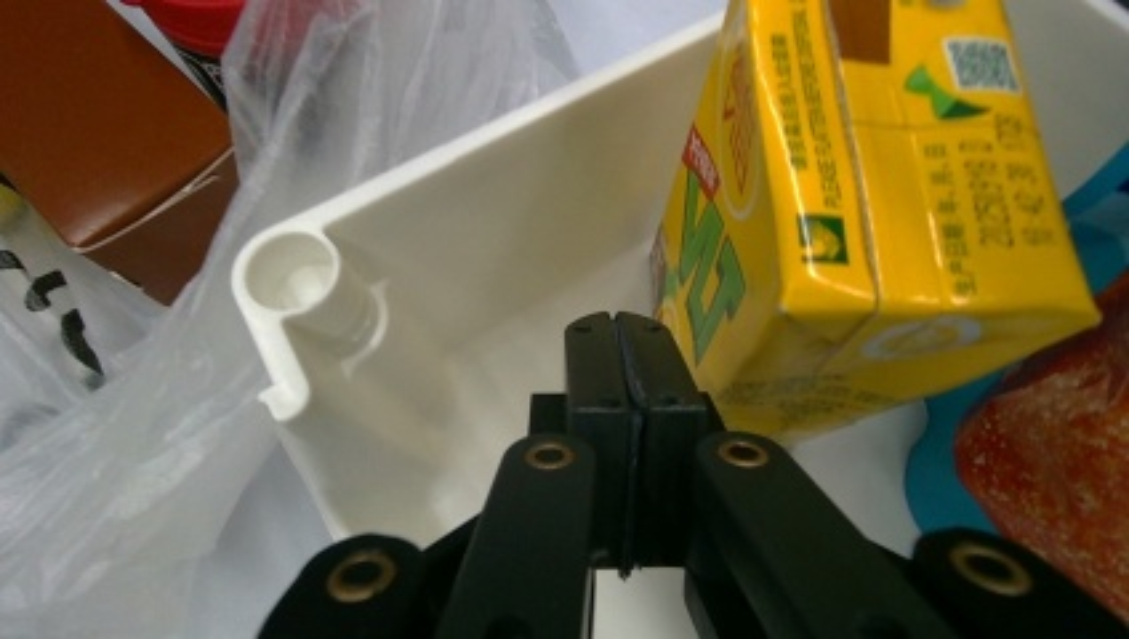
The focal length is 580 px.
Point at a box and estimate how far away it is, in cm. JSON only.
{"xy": [115, 139], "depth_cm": 14.0}
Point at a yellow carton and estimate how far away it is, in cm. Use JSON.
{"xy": [869, 272], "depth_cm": 7.4}
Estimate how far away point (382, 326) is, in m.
0.12
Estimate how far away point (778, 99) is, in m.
0.08
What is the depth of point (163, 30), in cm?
14.5
